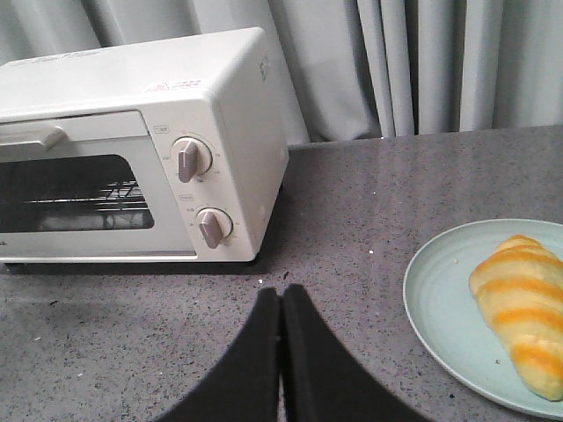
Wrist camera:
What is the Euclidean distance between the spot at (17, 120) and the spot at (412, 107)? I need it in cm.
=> 49.9
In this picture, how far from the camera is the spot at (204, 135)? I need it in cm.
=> 35.7
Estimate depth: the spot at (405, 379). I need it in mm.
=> 332
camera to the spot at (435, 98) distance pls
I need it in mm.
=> 622
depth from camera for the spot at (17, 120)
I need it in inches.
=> 15.2
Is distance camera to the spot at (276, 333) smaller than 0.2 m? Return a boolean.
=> true
